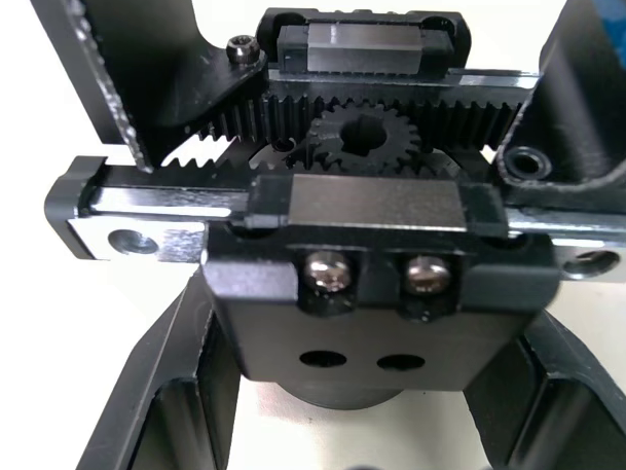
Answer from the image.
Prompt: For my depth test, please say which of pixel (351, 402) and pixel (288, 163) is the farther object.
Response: Pixel (351, 402)

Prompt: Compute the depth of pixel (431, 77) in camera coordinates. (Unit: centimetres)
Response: 7.0 cm

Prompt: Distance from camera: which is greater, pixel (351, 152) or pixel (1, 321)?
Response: Pixel (1, 321)

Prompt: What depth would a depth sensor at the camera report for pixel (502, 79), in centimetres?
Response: 7.1 cm

